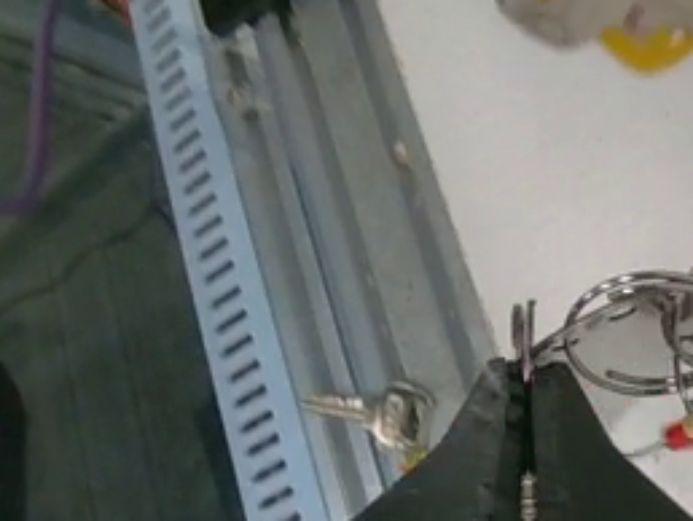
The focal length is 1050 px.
**Question:** Estimate depth: the surface at column 390, row 288. Reply in plain English.
**Answer:** Estimated at 40.2 cm.

**Question:** Which one is closer up, the surface at column 492, row 259 or the surface at column 688, row 498? Reply in plain English.
**Answer:** The closer one is the surface at column 688, row 498.

**Question:** Estimate how far the surface at column 390, row 288 lies from the surface at column 423, row 81 in the physical scene. Reply in plain English.
**Answer:** Estimated: 8.1 cm.

**Question:** At what distance from the camera does the surface at column 369, row 89 appear? Reply in plain English.
**Answer:** It's roughly 42.7 cm from the lens.

